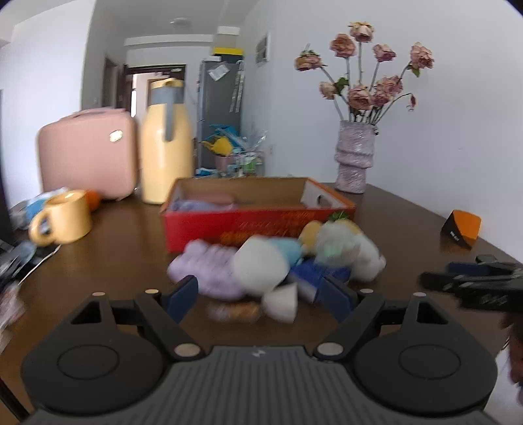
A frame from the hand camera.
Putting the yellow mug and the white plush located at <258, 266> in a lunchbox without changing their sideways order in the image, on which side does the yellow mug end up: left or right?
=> Left.
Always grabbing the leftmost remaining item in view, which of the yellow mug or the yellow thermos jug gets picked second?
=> The yellow thermos jug.
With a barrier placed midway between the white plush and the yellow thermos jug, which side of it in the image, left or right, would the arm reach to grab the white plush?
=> Right.
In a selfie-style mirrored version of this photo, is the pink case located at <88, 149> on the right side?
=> Yes.
